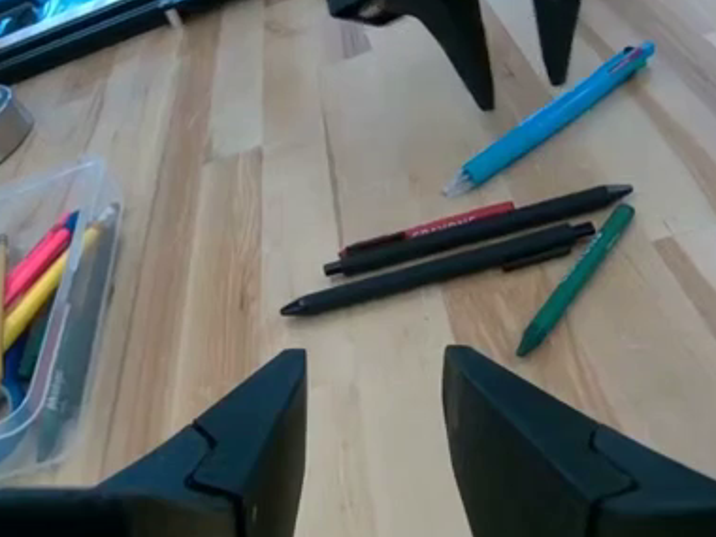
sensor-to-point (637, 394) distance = 21.8cm
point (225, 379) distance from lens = 27.4cm
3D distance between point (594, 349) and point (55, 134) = 48.1cm
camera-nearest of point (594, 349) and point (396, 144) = point (594, 349)
